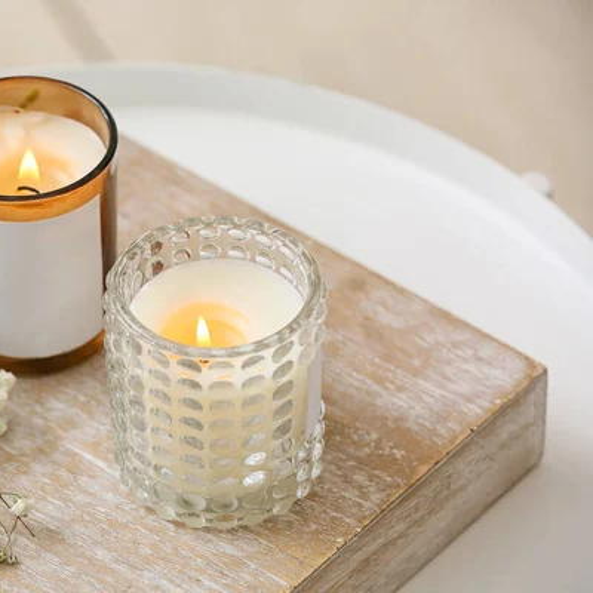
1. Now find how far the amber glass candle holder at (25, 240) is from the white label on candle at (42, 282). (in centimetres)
2.1
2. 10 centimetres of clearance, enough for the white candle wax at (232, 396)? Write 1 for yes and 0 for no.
1
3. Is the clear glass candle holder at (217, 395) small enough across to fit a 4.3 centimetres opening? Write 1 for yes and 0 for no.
0
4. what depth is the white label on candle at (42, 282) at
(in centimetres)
77.6
